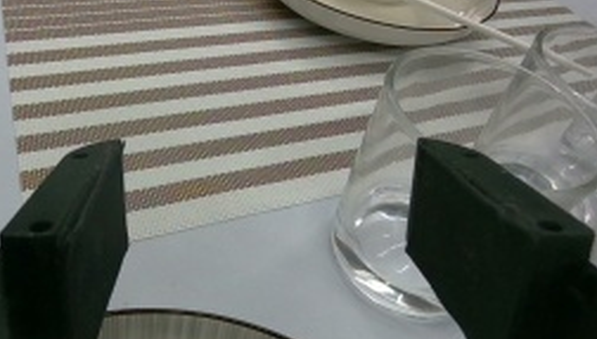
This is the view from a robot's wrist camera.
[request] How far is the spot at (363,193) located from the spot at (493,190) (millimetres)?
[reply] 109 millimetres
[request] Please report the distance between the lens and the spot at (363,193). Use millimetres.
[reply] 194 millimetres
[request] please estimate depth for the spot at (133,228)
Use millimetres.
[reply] 211 millimetres
